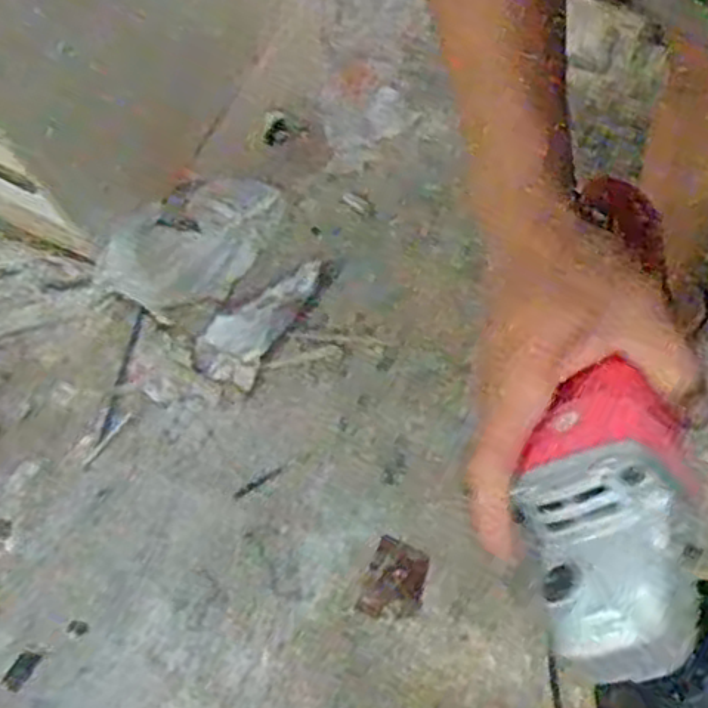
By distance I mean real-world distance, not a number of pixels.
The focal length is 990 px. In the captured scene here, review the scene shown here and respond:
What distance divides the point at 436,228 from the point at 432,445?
0.812ft

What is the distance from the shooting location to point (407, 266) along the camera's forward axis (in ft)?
3.69

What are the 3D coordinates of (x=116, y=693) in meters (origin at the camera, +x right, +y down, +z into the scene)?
(-0.230, 0.333, 1.003)

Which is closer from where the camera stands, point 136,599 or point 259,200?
point 136,599

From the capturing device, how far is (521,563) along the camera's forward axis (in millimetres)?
1010

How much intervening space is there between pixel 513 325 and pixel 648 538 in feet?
2.48

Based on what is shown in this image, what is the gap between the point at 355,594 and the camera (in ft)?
3.36

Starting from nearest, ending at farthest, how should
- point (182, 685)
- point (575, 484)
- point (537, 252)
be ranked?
point (575, 484)
point (182, 685)
point (537, 252)

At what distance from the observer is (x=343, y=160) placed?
116.7 cm

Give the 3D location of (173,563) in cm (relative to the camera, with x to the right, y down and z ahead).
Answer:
(-18.4, 21.7, 104.9)

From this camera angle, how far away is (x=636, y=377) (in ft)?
1.31

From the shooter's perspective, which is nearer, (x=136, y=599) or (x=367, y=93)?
(x=136, y=599)

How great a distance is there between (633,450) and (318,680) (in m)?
0.71

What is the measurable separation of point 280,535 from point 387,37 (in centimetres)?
61.2

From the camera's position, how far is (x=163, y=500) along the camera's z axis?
107.3 cm

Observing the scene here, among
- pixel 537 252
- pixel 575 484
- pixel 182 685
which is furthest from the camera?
pixel 537 252

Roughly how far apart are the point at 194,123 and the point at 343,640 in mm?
586

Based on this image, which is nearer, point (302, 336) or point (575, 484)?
point (575, 484)

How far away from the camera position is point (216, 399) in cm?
110.3

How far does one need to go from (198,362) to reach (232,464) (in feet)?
0.39

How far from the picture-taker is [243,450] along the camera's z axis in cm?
108.7

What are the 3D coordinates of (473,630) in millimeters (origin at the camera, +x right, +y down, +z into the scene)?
(123, 281, 1001)

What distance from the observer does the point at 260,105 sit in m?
1.18
